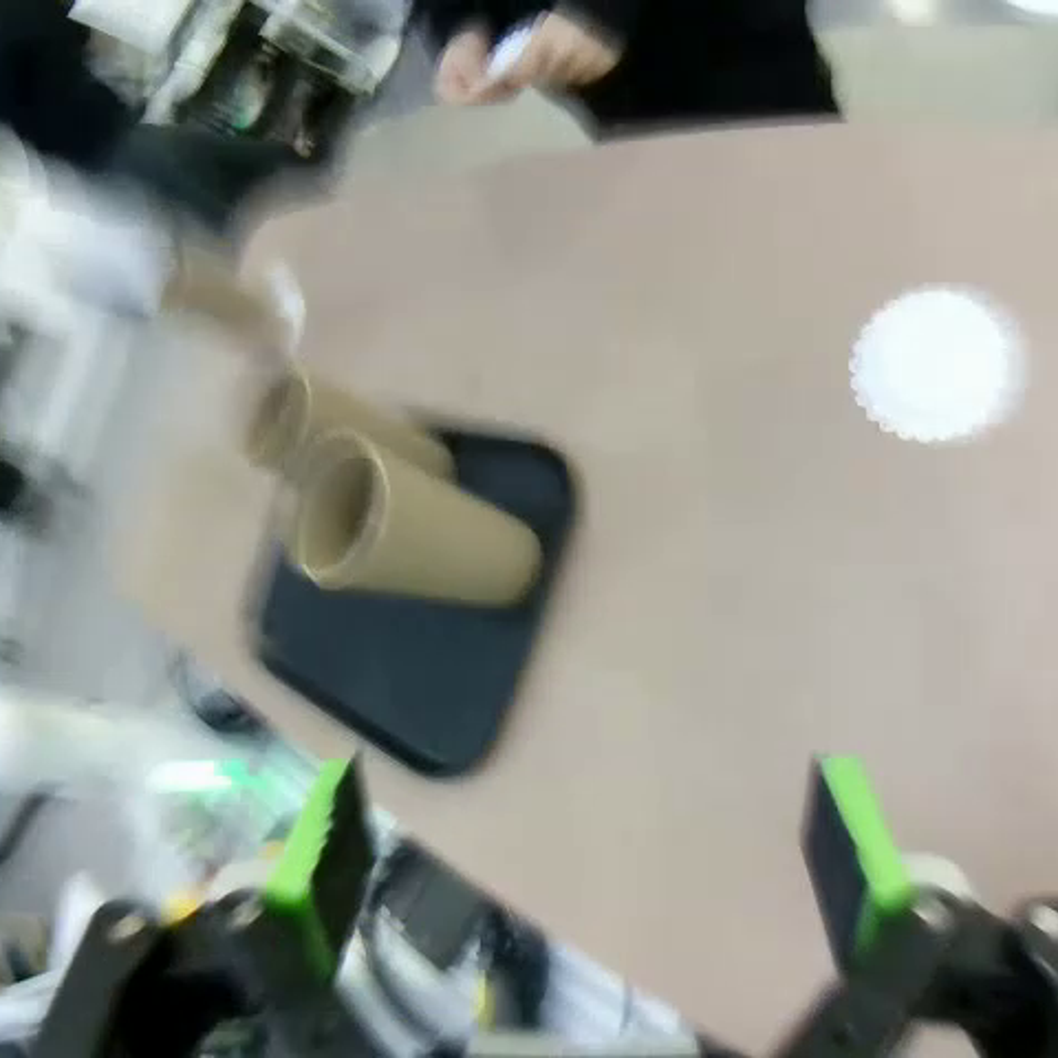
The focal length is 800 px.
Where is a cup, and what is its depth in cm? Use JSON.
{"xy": [378, 523], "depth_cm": 43.3}
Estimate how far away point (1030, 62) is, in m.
1.194
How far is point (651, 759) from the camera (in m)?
0.479
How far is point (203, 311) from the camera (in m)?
0.780
